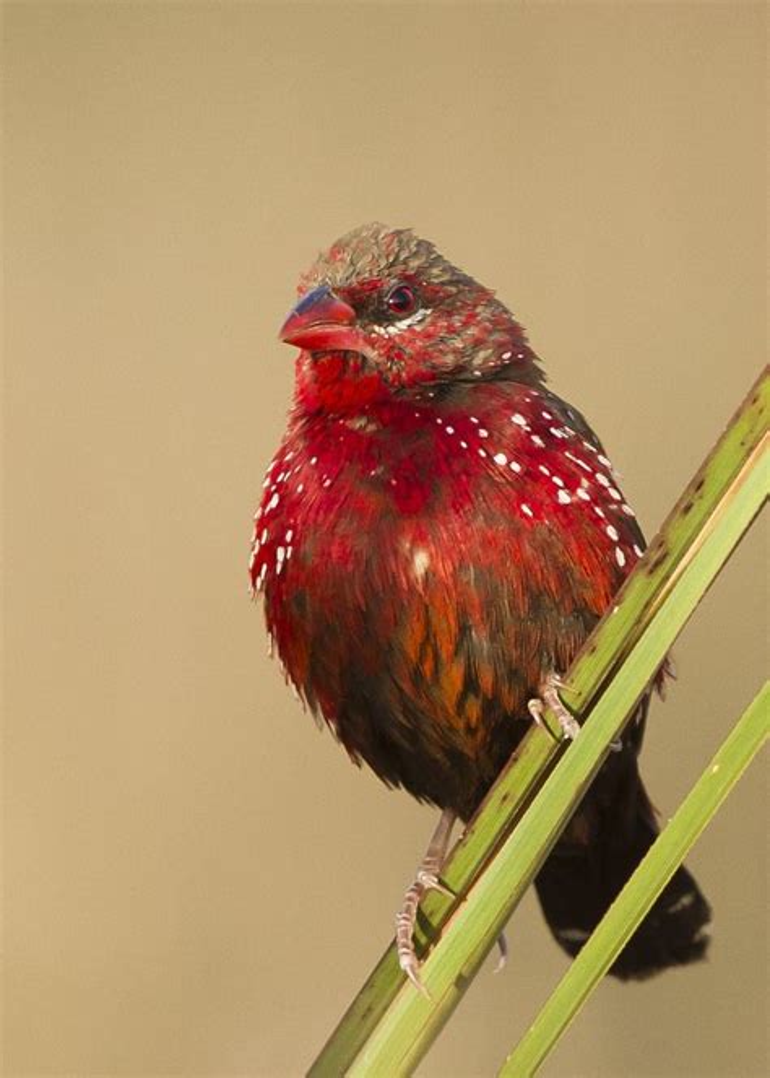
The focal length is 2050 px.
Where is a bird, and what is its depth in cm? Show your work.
Position in the image: (450, 566)
Opposite edges: (346, 234), (619, 976)
Size in pixels = √((619 − 346)² + (976 − 234)²) = 791 px
Actual size ≈ 8.8 cm
Depth = focal length × actual size / size in pixels = 2050 × 8.8 / 791 = 22.8 cm
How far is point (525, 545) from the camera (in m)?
0.22
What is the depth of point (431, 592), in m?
0.22
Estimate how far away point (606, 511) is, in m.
0.23
